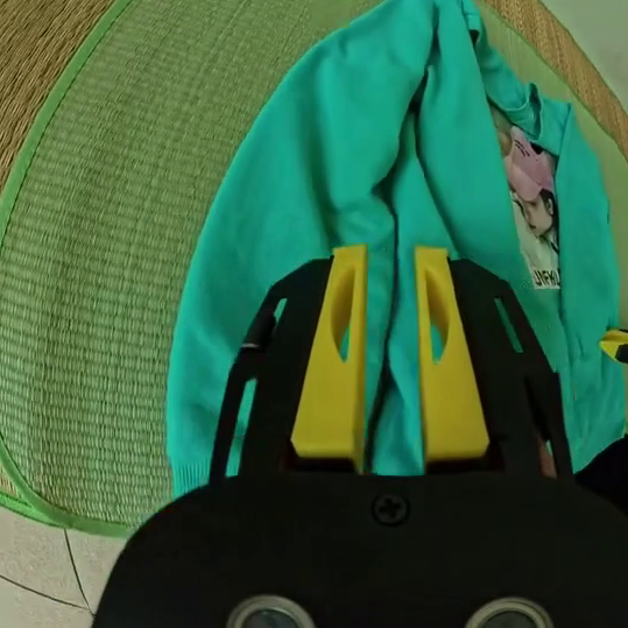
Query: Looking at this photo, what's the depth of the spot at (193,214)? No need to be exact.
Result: approx. 0.23 m
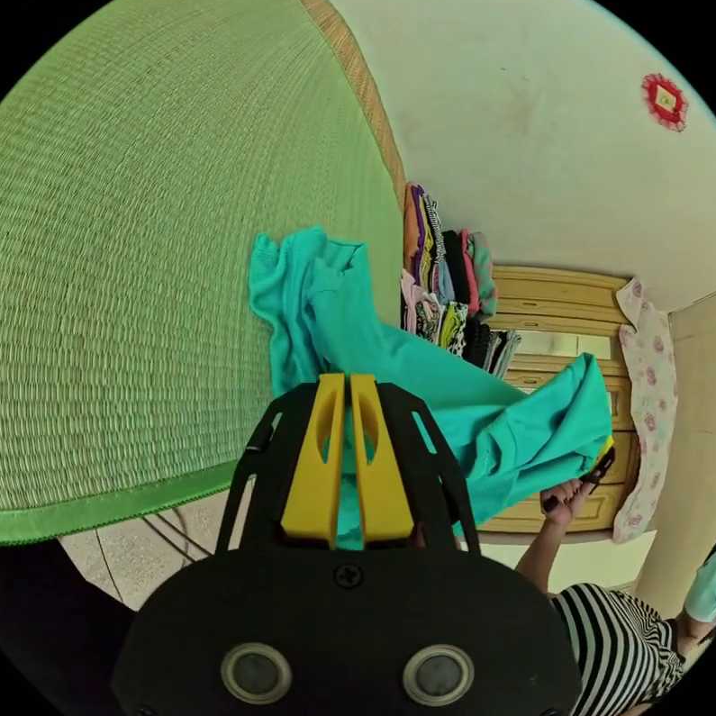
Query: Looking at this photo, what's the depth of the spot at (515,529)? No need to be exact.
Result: approx. 1.45 m
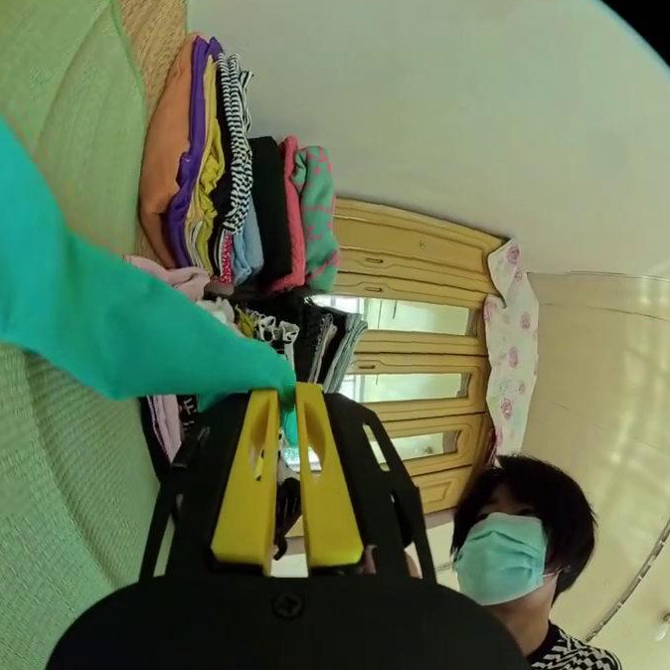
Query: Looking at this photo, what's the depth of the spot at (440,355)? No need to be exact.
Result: approx. 1.67 m
